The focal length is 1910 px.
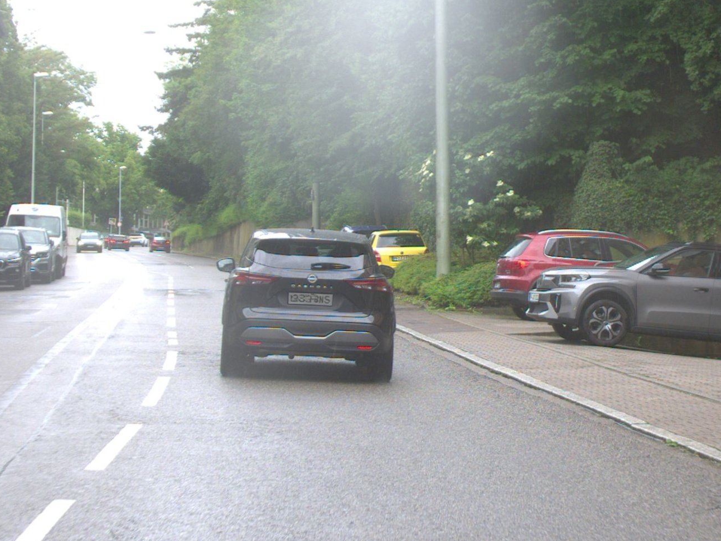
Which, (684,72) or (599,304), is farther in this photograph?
(684,72)

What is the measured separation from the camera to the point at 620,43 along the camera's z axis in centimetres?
3922

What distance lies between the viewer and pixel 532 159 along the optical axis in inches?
1530

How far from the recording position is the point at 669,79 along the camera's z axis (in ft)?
130

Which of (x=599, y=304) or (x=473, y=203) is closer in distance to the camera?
(x=599, y=304)

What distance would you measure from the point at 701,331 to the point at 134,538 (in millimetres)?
18528

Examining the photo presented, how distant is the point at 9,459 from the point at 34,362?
354 inches

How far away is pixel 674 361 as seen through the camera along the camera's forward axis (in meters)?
23.5

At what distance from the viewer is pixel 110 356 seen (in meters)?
22.8

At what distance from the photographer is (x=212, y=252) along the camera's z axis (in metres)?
19.0

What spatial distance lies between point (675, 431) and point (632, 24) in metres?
24.6

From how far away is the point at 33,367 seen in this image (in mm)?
20620

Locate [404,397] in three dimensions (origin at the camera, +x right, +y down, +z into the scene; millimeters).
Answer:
(421, 1210, 18375)

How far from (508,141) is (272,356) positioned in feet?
67.1

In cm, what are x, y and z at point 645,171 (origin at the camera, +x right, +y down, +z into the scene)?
(570, -196, 3832)

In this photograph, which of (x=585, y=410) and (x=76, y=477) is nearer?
(x=76, y=477)

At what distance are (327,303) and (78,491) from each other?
824cm

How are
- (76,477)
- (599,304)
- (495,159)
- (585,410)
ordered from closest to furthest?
(76,477), (585,410), (599,304), (495,159)

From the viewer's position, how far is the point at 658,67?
127 ft

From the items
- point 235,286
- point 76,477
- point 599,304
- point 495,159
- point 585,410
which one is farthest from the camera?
point 495,159

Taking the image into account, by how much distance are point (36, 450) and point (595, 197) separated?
86.0ft

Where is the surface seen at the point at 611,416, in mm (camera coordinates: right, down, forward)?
(2216, 1279, 16896)

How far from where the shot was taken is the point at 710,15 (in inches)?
1479
